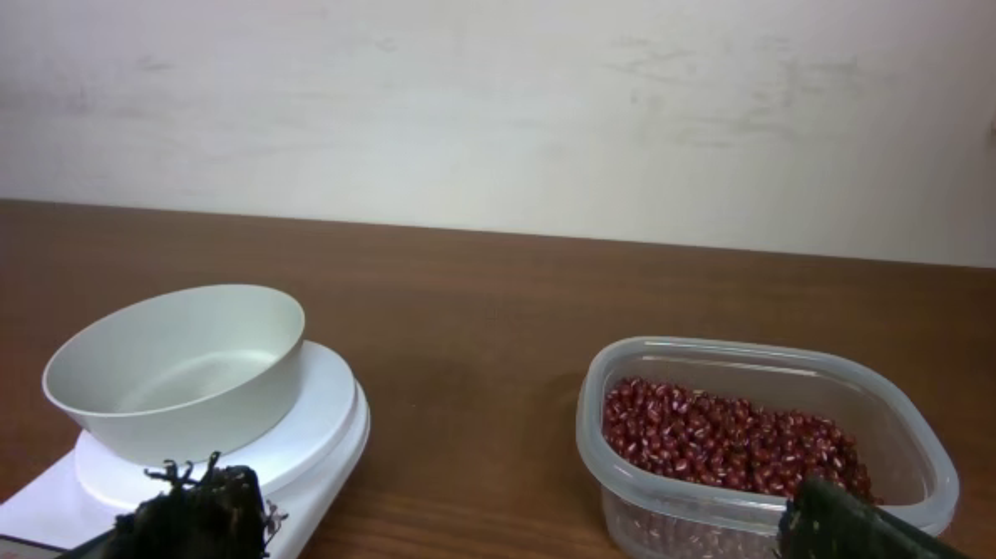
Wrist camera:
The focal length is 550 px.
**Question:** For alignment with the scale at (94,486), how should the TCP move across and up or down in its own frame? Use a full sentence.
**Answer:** The alignment correction needed for the scale at (94,486) in the gripper frame is 21.5 cm to the left and 12.2 cm down.

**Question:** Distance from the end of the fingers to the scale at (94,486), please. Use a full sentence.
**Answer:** Measured at the fingertips, my distance to the scale at (94,486) is 27.9 cm.

